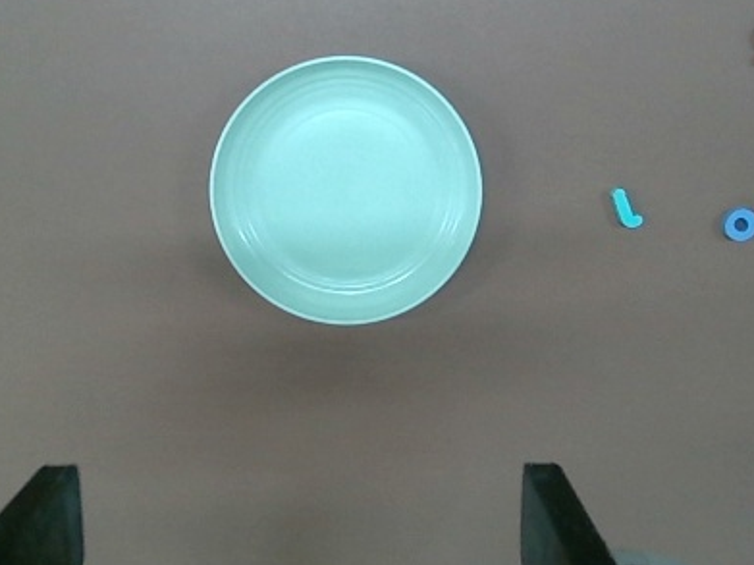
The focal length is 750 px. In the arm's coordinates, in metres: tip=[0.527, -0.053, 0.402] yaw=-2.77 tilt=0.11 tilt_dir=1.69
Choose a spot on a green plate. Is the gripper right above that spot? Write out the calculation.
Green plate: pixel (348, 174)
Spot straight below the gripper: (352, 175)
Error right in the picture ≈ -0.003 m
Error up in the picture ≈ 0.001 m
Picture right, in the arm's axes = (cos(yaw), sin(yaw)) = (cos(-2.77), sin(-2.77)) = (-0.932, -0.363)
Picture up, in the arm's axes = (-sin(yaw), cos(yaw)) = (0.363, -0.932)
Move = error right · picture right + error up · picture up = -0.003 · (-0.932, -0.363) + 0.001 · (0.363, -0.932) = (0.003, 0.000) m
Target = tip + move = (0.527, -0.053) + (0.003, 0.000) = (0.530, -0.053) m
Distance to move = √(0.003² + 0.000²) = 0.003 m
Lined up (within 0.02 m)? 0.003 < 0.02, so yes
